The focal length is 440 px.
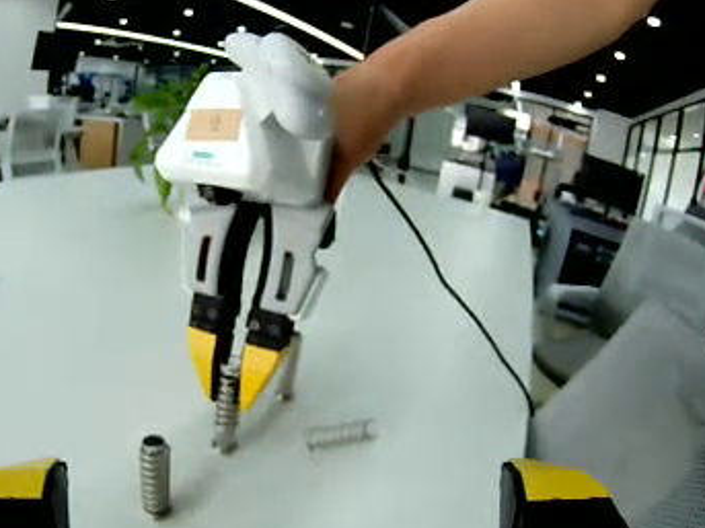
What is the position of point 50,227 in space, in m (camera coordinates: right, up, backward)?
(-0.497, 0.068, -0.599)

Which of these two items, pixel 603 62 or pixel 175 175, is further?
pixel 603 62

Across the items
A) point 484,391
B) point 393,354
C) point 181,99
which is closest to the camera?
point 484,391

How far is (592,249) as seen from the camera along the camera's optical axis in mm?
2806

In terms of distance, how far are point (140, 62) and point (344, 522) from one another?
656.6 centimetres

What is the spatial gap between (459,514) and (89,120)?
4906mm

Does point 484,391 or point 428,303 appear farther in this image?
point 428,303

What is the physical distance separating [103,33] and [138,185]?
5.875m

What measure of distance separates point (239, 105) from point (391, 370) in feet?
1.027

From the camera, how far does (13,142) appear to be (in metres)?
2.135

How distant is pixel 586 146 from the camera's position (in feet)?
18.591

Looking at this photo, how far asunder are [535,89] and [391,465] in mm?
6669

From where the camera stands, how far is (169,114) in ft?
2.257

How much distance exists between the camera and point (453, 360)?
46.5cm

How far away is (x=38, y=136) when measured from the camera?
7.608 ft

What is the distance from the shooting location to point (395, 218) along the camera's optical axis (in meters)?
1.165

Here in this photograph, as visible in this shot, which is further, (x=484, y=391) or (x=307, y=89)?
(x=484, y=391)

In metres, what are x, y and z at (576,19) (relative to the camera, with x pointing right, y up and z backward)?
(0.156, 0.161, -0.230)

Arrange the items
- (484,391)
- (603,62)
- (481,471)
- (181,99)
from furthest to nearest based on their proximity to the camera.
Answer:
(603,62)
(181,99)
(484,391)
(481,471)

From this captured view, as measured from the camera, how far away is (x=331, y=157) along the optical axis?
24.2 cm

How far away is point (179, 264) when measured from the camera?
0.565 m

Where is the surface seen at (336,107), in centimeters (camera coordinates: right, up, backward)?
(-0.7, 9.0, -24.0)

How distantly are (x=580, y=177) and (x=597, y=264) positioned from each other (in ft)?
2.544
